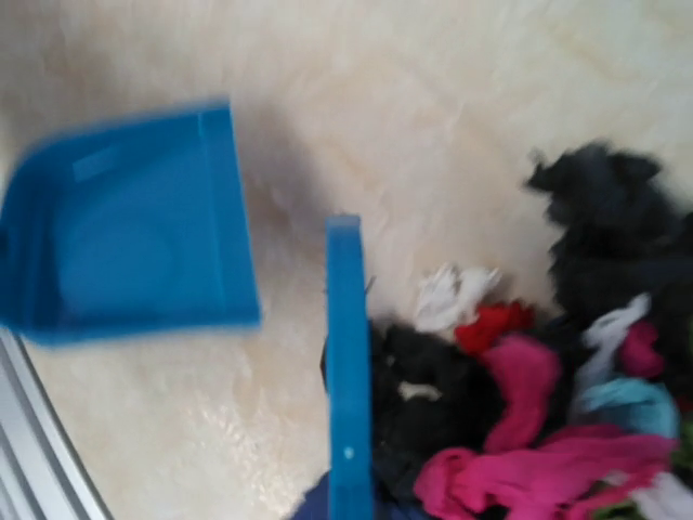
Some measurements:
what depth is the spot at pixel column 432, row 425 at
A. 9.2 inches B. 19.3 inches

A.

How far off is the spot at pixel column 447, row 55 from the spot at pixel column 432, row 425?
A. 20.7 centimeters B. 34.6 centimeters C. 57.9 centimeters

A.

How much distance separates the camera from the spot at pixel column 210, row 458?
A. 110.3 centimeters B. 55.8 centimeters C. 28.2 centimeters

C.

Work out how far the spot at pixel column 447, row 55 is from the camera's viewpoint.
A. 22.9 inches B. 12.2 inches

B.

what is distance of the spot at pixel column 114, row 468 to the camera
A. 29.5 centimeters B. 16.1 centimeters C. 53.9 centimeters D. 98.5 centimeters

A.

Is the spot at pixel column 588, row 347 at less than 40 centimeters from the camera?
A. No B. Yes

B.

